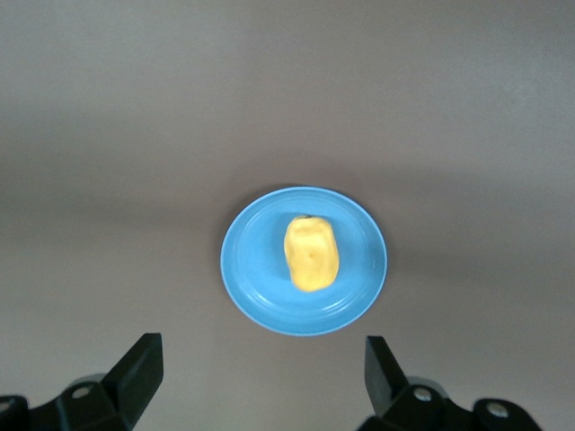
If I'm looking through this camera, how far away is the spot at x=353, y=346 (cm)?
47.8 cm

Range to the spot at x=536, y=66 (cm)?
35.5 cm

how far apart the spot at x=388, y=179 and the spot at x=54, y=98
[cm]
38.4 cm

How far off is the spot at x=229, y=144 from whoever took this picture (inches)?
15.4 in

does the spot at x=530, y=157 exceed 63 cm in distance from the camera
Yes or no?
no

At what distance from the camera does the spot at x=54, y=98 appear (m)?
0.380 m

